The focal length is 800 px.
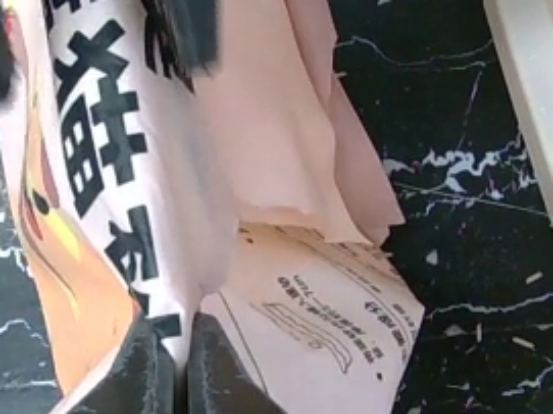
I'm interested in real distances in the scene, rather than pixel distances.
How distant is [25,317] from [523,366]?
0.184 meters

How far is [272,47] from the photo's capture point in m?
0.199

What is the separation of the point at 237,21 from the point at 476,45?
147mm

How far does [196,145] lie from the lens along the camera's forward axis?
0.455 feet

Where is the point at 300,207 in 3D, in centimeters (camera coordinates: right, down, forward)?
(0.5, 0.0, 19.1)

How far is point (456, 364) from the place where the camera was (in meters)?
0.286

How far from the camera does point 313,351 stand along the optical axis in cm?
17.0

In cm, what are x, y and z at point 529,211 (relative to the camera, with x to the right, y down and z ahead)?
(8.9, 0.2, 29.5)

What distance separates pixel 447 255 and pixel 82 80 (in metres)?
0.195

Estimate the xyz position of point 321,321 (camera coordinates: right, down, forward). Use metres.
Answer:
(0.010, 0.026, 0.180)

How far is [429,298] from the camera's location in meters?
0.291

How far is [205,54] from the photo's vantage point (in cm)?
13.1

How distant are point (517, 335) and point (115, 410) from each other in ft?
0.715

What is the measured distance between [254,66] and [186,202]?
7.3cm

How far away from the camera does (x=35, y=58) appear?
0.160 meters

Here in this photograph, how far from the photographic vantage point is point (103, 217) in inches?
4.90

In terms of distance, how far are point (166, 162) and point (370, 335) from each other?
8.2 cm

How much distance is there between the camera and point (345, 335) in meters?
0.181
